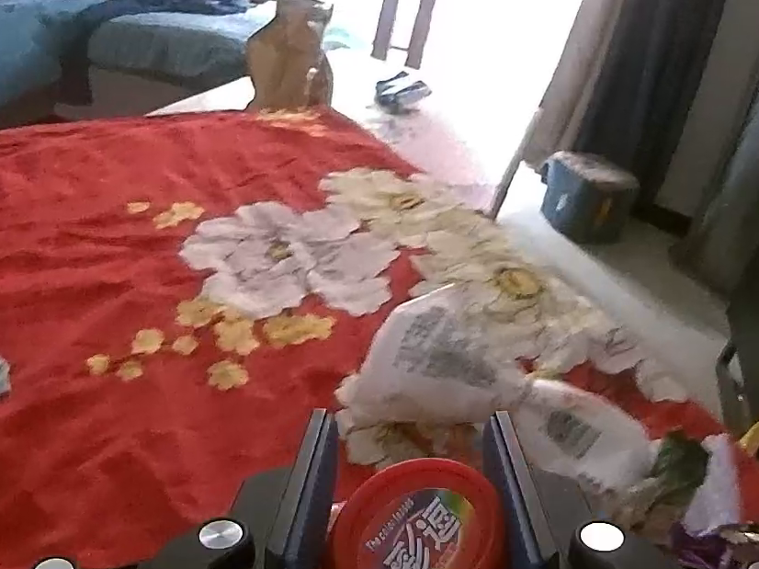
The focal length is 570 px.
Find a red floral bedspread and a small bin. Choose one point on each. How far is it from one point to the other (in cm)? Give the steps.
Red floral bedspread: pixel (147, 401), depth ~ 27.2 cm
Small bin: pixel (591, 198), depth ~ 184.2 cm
Offset in the image plane ~ 83.4 cm
Depth offset = 184.2 - 27.2 = 157.0 cm
Straight-line distance = sqrt(offset in the image plane**2 + depth offset**2) = sqrt(83.4**2 + 157.0**2) = 177.8 cm
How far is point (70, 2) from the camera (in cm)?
178.5
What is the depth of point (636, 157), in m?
2.007
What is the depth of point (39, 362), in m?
0.267
